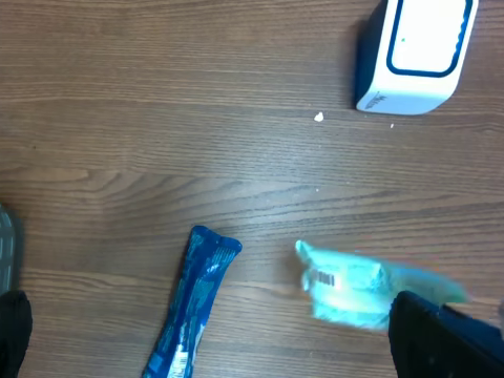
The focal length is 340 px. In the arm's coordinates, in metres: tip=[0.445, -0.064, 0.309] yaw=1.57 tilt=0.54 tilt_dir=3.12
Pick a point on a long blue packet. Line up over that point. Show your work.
Long blue packet: pixel (214, 250)
Going straight down, the gripper lands at: (200, 243)
Offset right in the picture ~ 0.016 m
Offset up in the picture ~ -0.007 m
Picture right, in the arm's axes = (cos(yaw), sin(yaw)) = (cos(1.57), sin(1.57)) = (0.001, 1.000)
Picture up, in the arm's axes = (-sin(yaw), cos(yaw)) = (-1.000, 0.001)
Move = offset right * picture right + offset up * picture up = 0.016 * (0.001, 1.000) + (-0.007) * (-1.000, 0.001) = (0.007, 0.016) m
Target = tip + move = (0.445, -0.064) + (0.007, 0.016) = (0.452, -0.048) m
Length of the move = sqrt(0.007**2 + 0.016**2) = 0.017 m
Lined up already (within 0.02 m)? 0.017 < 0.02, so yes
